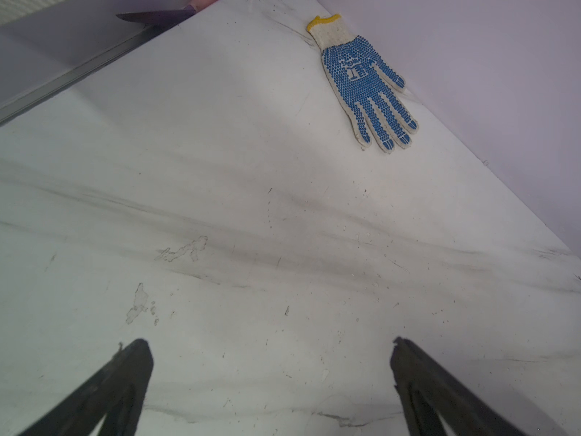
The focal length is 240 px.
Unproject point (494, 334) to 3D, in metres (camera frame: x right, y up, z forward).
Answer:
(0.266, -0.143, 0.340)

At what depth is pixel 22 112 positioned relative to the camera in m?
0.197

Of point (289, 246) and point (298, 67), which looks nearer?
point (289, 246)

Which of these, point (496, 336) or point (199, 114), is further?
point (496, 336)

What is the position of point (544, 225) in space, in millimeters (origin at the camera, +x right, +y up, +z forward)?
(452, -11, 465)

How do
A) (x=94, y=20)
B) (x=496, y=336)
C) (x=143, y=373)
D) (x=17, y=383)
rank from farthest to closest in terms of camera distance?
1. (x=496, y=336)
2. (x=94, y=20)
3. (x=17, y=383)
4. (x=143, y=373)

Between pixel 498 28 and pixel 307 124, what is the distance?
0.293 metres

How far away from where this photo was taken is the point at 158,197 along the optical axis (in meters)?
0.222

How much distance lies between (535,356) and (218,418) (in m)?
0.423

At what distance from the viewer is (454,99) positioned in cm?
43.1

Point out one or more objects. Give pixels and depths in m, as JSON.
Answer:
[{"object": "blue-dotted white knit glove", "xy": [363, 82], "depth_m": 0.376}]

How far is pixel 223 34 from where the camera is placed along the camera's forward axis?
0.306 metres

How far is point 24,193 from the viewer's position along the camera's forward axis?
182 millimetres

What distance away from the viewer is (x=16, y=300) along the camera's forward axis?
0.165m

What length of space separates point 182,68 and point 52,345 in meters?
0.271

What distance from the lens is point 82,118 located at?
21.4cm

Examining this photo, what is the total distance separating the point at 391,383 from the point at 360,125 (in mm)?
292

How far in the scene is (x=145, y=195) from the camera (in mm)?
217
